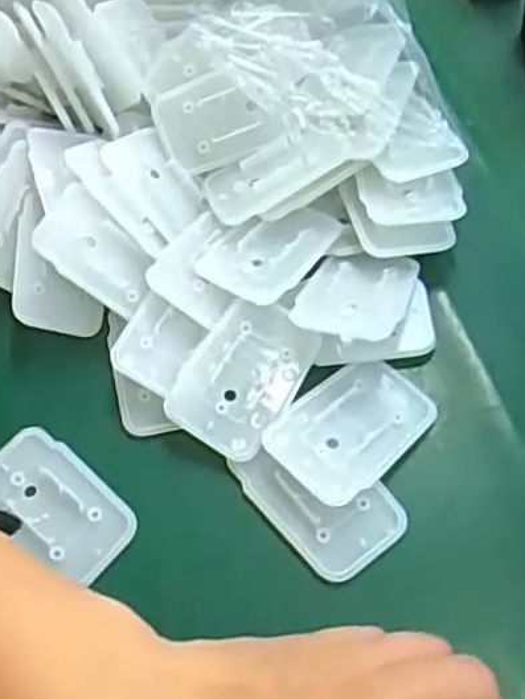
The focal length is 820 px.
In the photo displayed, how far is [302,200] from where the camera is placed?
0.370m

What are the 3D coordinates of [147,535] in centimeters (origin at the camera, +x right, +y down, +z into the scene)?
(-4.6, 7.4, 32.4)

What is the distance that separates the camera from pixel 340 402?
0.341 m

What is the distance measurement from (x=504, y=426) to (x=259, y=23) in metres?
0.210

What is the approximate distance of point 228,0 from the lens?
0.376 m

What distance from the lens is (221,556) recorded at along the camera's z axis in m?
0.320

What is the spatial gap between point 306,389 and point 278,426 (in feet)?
0.072

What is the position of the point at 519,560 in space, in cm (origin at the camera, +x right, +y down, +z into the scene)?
(9.7, 8.0, 32.2)

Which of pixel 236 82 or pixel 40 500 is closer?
pixel 40 500

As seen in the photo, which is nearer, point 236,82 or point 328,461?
point 328,461

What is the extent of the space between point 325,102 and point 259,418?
0.153 meters

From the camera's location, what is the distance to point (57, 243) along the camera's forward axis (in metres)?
0.346

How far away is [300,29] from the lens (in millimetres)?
372

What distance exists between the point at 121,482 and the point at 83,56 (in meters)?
0.198

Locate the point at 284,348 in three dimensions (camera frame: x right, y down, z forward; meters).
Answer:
(0.009, -0.001, 0.347)

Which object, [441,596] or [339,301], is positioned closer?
[441,596]

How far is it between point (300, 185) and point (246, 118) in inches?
1.82

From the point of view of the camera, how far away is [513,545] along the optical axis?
0.324 metres

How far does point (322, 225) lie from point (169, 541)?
6.21 inches

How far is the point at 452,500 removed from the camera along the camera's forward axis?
330 millimetres

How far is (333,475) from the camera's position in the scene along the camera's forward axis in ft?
1.061
